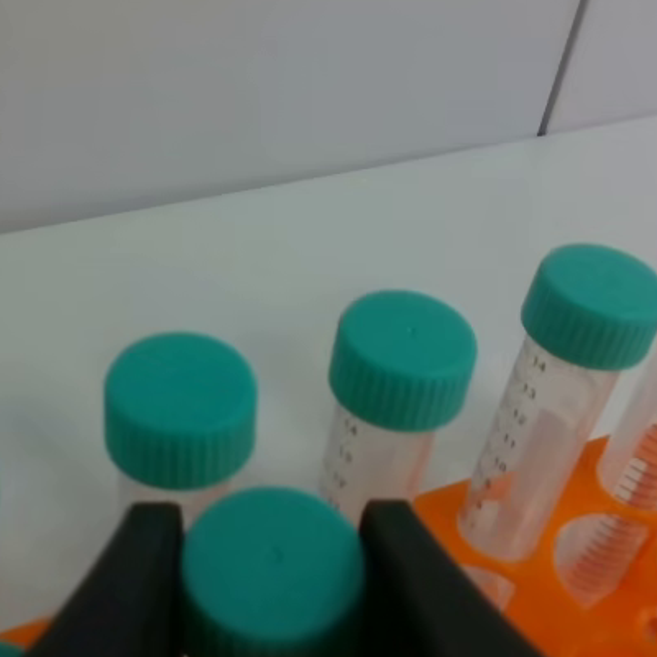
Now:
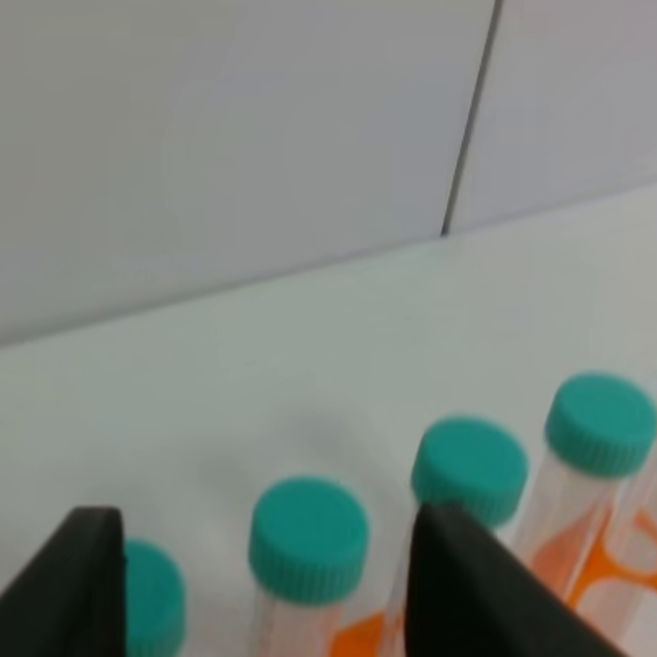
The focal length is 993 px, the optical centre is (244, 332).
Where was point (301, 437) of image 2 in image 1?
hidden
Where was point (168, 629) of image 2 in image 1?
[238, 426]
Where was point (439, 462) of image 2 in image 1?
[560, 283]
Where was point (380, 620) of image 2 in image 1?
[464, 488]
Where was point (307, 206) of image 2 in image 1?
[397, 87]
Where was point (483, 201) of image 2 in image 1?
[587, 100]
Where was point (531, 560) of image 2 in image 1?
[642, 434]
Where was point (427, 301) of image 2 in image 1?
[519, 201]
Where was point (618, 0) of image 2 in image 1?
out of view
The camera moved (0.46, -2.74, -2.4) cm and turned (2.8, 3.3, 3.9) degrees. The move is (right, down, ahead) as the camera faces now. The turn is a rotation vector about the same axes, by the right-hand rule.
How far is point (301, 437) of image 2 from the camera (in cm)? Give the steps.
Match in image 1: hidden, so can't triangulate
Estimated depth ≈ 37.8 cm
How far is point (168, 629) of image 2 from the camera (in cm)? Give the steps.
Match in image 1: (238, 426)
Lens distortion: small
With the camera's turn undone = (238, 426) rotated by (-2.8, -3.3, -3.9) degrees = (189, 478)
Disparity in y = 478 - 629 = -151 px
Pixels from centre = 478 - 332 = 146 px
Depth = (focal length × move down - pixels from centre × move ahead) / disparity = (993 × (-2.74) - 146 × (-2.4)) / (-151) = (-2720.82 - (-350.4)) / (-151) = -2370.42 / (-151) = 15.7 cm
